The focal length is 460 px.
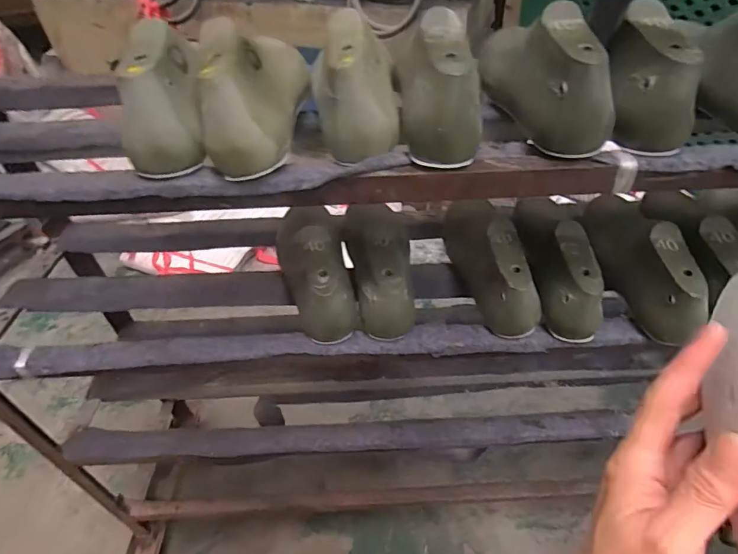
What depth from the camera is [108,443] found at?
698mm

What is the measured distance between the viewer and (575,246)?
19.99 inches

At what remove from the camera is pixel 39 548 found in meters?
0.99

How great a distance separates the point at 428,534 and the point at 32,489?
0.91m

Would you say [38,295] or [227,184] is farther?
[38,295]

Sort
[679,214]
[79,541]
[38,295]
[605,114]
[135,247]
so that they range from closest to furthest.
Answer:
[605,114] → [679,214] → [38,295] → [135,247] → [79,541]

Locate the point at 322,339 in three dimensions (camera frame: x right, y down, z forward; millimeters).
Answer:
(-53, 71, 528)

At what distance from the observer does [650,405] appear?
231 millimetres

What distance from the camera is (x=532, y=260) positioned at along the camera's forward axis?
55.7 cm

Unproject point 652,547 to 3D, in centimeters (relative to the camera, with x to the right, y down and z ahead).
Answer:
(12.8, 12.2, 20.0)

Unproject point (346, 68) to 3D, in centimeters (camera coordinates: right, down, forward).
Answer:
(-1.5, -15.0, 33.8)

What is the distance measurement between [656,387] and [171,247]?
0.66 metres

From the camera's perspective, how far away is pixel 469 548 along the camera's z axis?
0.93 metres

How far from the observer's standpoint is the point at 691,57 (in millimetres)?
333

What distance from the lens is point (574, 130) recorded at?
35.7 cm

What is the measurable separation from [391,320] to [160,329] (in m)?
0.56

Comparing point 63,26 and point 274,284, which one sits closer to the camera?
point 274,284

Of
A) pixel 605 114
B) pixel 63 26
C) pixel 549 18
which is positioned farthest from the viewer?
pixel 63 26

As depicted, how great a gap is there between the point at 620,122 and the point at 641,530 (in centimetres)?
30.1

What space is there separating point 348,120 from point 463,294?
301mm

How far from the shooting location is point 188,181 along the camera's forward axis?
37.4 centimetres

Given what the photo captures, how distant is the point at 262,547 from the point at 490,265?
2.586 feet
